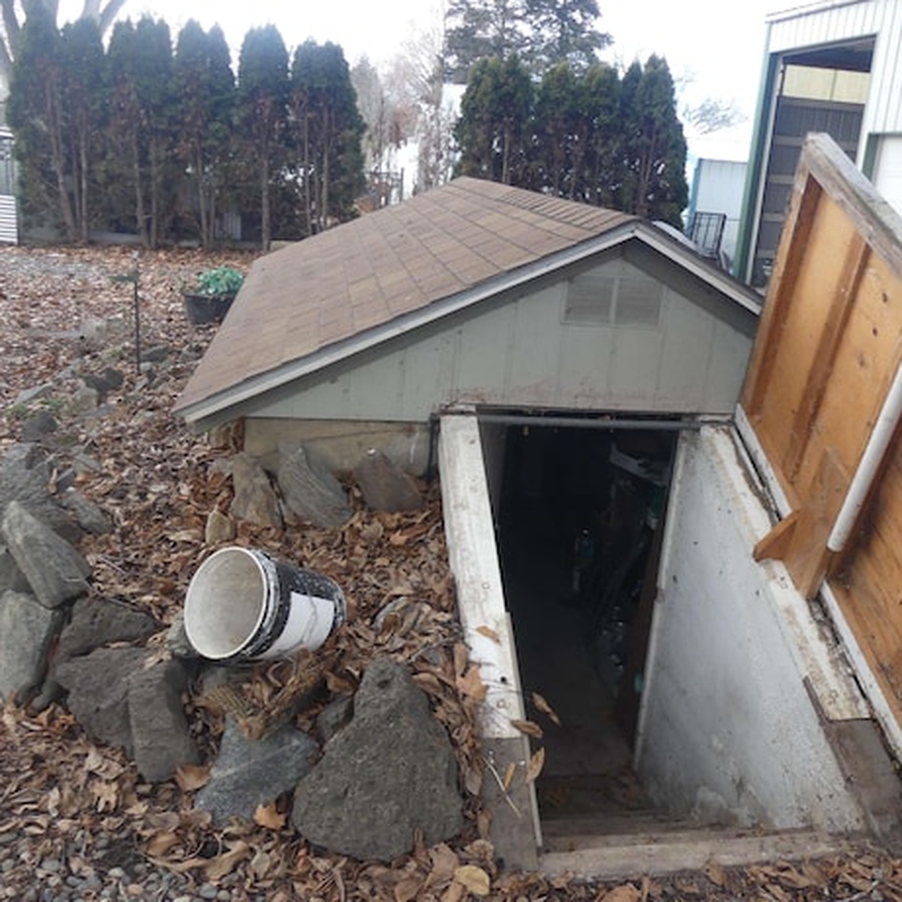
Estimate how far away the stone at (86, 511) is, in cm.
535.7
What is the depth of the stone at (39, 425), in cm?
692.6
